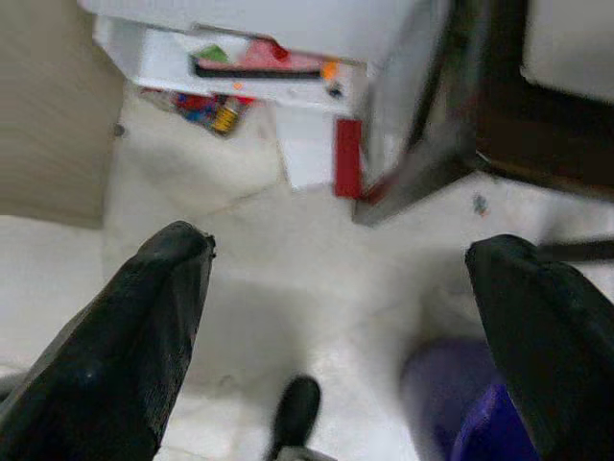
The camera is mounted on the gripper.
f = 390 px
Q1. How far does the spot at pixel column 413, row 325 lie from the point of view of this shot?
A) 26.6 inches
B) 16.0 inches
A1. A)

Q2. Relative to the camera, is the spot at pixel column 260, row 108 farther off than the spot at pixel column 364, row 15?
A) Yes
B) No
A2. A)

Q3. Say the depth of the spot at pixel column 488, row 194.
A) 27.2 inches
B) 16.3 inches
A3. A)

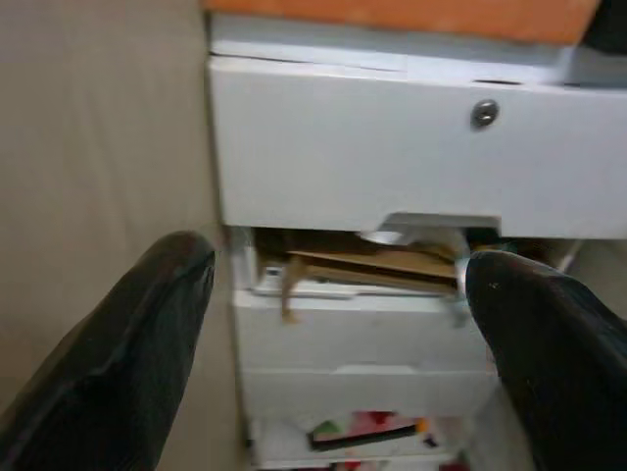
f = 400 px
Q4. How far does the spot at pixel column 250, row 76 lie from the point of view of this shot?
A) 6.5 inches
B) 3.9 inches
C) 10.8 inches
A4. C)

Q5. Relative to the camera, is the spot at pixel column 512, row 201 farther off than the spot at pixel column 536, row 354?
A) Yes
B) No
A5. A)

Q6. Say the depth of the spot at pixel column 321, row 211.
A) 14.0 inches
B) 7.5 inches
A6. A)

